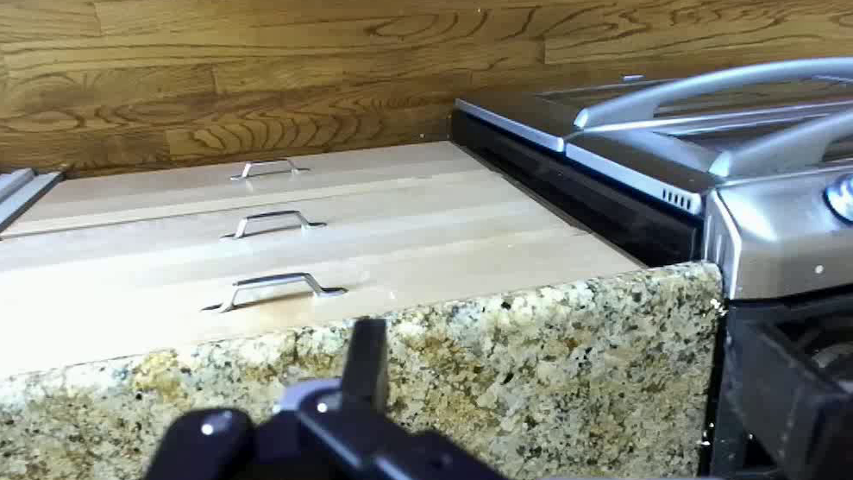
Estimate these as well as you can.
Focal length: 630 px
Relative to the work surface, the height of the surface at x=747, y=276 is 16 mm.
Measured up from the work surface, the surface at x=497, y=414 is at 0 mm.
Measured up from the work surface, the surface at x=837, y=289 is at 19 mm.
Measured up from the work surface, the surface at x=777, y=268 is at 24 mm.
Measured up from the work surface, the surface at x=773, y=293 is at 23 mm.
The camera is 439 mm above the work surface.
